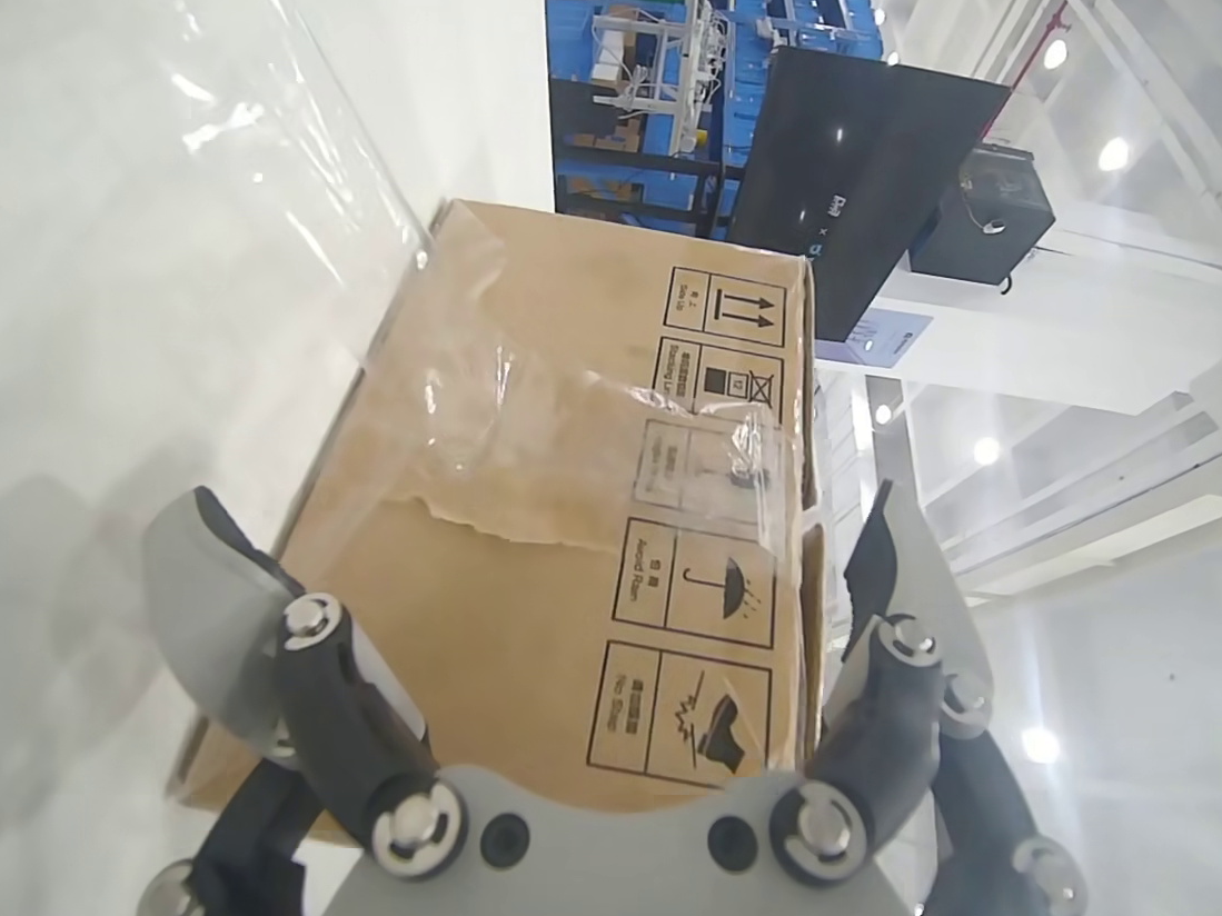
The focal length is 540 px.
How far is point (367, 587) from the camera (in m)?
0.155
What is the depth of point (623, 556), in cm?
16.4
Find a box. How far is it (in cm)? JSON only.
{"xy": [557, 495], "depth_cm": 17.2}
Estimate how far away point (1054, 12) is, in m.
3.757
